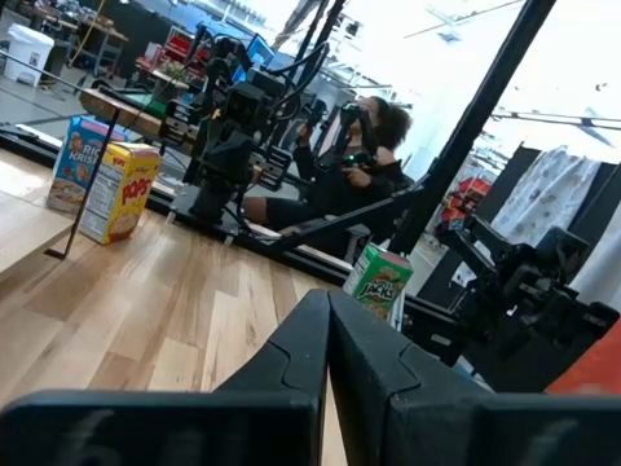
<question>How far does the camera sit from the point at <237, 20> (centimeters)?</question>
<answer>~417.4 centimeters</answer>
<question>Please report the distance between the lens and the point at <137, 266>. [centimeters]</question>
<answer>~52.8 centimeters</answer>
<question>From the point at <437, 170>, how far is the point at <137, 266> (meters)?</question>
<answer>~0.537 meters</answer>
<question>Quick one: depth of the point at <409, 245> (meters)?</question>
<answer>~0.803 meters</answer>
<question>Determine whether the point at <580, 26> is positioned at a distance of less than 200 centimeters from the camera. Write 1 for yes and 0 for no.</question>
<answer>0</answer>
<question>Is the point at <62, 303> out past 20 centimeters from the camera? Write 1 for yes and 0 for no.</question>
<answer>1</answer>
